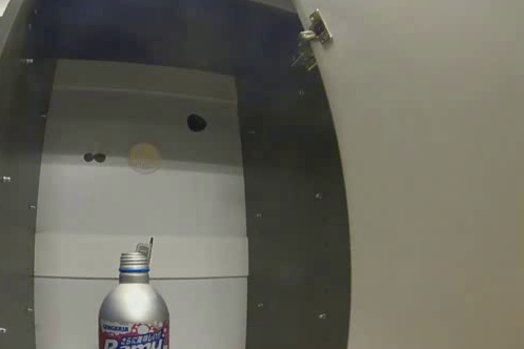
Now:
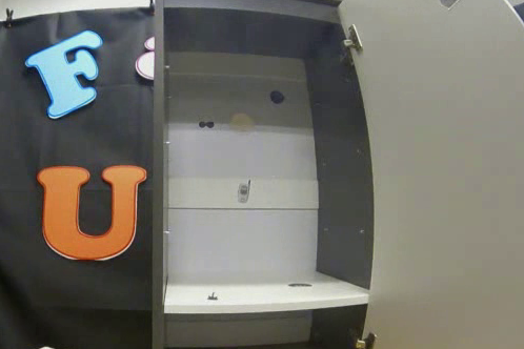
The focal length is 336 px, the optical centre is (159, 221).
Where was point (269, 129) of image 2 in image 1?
[183, 166]
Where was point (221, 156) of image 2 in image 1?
[113, 202]
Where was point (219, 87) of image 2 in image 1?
[116, 106]
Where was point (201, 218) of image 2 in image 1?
[80, 290]
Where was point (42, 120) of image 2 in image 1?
out of view
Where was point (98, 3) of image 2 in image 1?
[1, 10]
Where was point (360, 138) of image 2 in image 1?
[324, 175]
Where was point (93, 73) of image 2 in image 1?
out of view
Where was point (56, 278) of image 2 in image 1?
out of view
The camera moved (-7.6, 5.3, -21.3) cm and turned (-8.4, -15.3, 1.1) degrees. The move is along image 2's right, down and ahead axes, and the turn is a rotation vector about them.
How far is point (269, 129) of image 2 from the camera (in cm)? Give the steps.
Same point in image 1: (183, 166)
Lens distortion: too large to triangulate
Depth ≈ 70.8 cm
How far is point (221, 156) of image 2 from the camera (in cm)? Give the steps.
Same point in image 1: (113, 202)
Lens distortion: too large to triangulate
Depth ≈ 70.8 cm
